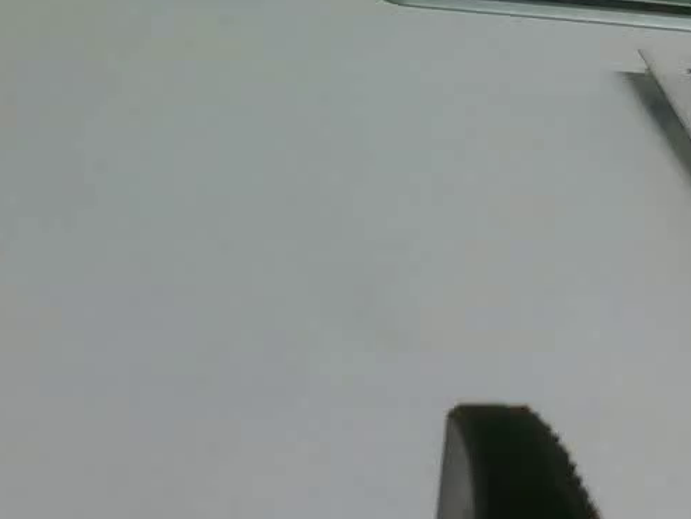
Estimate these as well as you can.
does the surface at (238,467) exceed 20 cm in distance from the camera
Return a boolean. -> true
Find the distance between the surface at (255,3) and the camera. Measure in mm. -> about 510 mm
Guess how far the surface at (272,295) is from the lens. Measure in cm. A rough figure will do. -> about 37 cm
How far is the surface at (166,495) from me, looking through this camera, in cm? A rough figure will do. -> about 30 cm
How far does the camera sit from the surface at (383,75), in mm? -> about 475 mm
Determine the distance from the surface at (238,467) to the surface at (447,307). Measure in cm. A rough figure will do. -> about 9 cm
